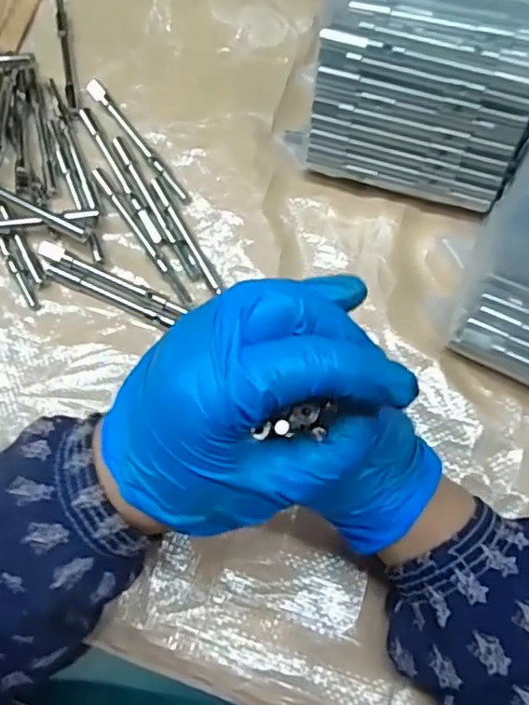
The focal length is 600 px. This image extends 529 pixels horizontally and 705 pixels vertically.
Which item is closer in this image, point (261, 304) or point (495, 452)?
point (261, 304)

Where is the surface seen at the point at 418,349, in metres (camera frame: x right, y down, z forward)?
(0.087, -0.003, 0.355)

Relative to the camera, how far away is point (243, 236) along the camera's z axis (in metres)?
0.37

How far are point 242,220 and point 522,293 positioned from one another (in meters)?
0.17

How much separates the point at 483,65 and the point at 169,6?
0.759 ft

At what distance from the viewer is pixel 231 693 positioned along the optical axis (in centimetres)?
30.0

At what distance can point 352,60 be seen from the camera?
0.32m

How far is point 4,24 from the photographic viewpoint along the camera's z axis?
0.41m

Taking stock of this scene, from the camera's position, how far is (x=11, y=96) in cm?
38.8

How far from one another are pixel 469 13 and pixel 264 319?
23.9 centimetres

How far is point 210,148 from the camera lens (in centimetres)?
38.5

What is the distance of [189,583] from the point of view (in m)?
0.32

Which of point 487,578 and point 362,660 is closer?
point 487,578

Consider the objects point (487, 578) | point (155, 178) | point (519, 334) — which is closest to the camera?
point (487, 578)

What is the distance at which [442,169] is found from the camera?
1.159 feet

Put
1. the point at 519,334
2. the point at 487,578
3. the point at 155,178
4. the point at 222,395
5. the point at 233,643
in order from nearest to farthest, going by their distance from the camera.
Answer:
1. the point at 222,395
2. the point at 487,578
3. the point at 233,643
4. the point at 519,334
5. the point at 155,178

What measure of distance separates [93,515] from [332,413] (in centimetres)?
10.0

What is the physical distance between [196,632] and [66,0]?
431mm

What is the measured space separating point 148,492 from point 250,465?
39 mm

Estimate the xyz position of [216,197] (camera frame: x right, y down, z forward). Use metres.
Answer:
(-0.032, -0.100, 0.376)

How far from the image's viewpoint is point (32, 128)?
0.39 metres

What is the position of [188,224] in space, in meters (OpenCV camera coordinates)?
(-0.049, -0.082, 0.372)

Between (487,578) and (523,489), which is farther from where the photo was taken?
(523,489)
